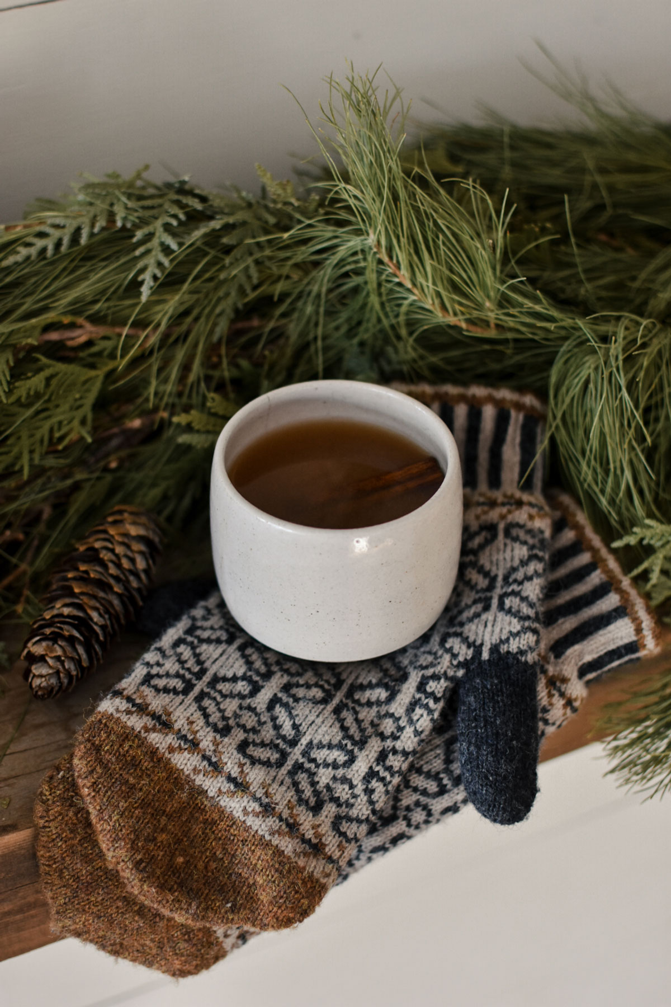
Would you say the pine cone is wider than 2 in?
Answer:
No.
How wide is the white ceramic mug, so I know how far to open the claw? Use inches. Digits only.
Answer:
3.7
